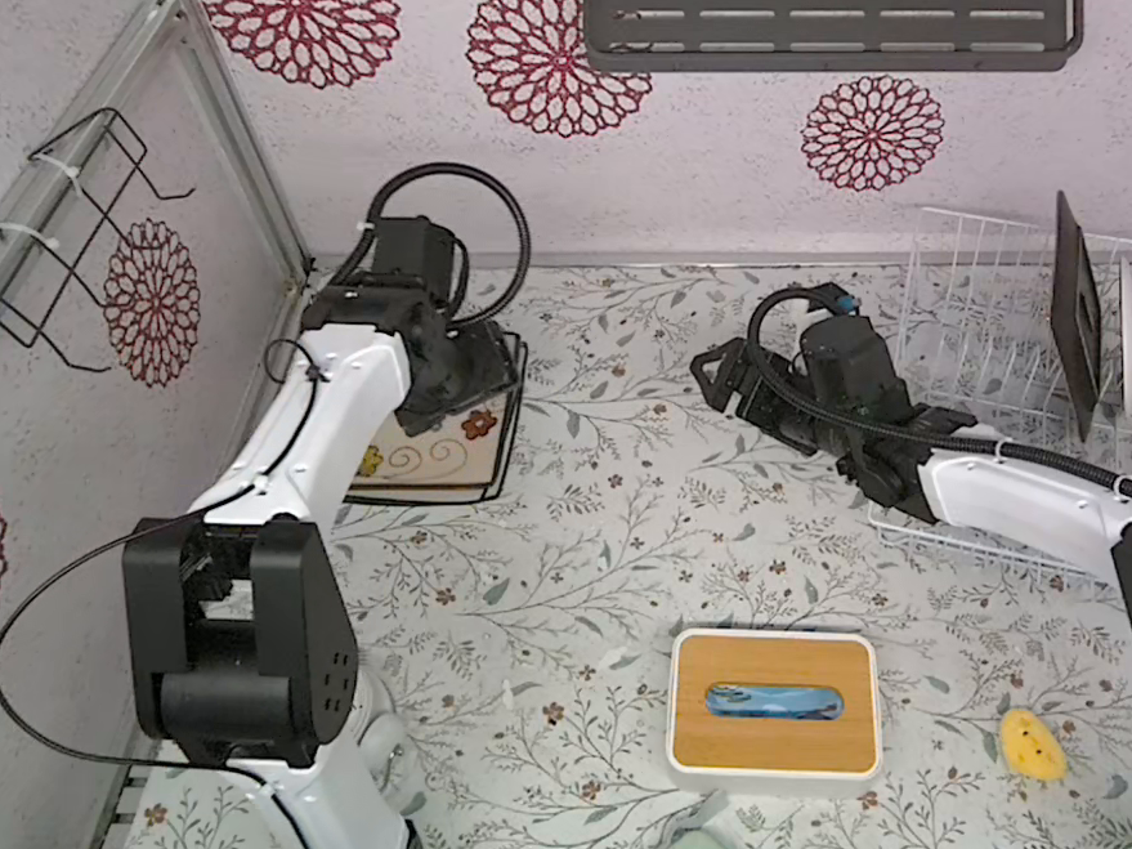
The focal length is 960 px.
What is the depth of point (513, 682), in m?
0.893
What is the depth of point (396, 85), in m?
1.075
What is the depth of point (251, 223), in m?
1.179
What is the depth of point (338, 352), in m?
0.602
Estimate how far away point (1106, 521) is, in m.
0.544
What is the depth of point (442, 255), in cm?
75.7
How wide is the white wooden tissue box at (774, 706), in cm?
12.6
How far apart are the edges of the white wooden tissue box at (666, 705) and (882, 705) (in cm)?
18.5
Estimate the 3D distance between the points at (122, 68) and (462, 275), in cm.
40.2
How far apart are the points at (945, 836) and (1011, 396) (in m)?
0.479
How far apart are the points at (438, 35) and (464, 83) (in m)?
0.060
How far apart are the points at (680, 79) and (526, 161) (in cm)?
21.7
